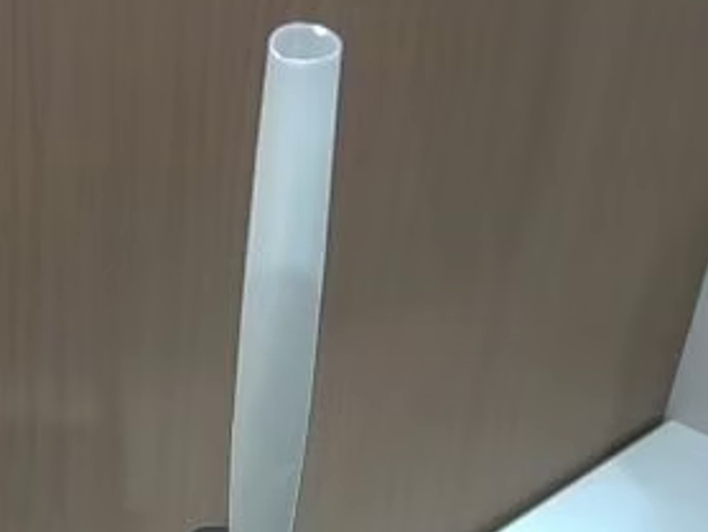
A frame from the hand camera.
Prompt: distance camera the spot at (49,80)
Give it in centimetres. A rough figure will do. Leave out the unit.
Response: 30

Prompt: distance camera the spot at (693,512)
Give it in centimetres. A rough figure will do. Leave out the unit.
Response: 72

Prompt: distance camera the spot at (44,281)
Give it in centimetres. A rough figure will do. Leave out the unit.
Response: 32

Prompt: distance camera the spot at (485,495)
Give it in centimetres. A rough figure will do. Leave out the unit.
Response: 63

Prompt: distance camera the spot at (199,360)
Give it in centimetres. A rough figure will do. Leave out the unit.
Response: 39

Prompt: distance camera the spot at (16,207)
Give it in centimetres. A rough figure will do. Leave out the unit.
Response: 31

